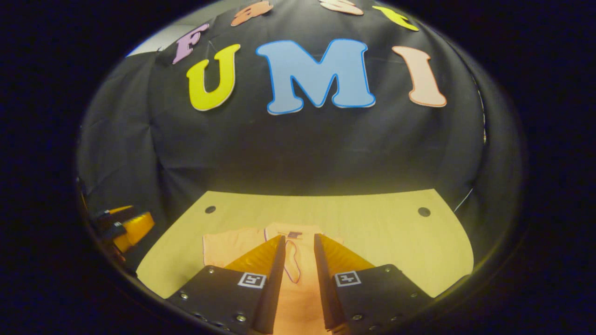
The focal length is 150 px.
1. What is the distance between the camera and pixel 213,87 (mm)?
418 millimetres.
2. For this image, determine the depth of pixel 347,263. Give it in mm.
88 millimetres.
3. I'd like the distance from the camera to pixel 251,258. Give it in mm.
98 millimetres.
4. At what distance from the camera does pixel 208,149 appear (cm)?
56.1 centimetres.
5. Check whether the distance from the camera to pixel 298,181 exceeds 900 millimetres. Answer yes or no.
No.
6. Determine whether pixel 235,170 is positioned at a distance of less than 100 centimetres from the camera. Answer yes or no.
Yes.
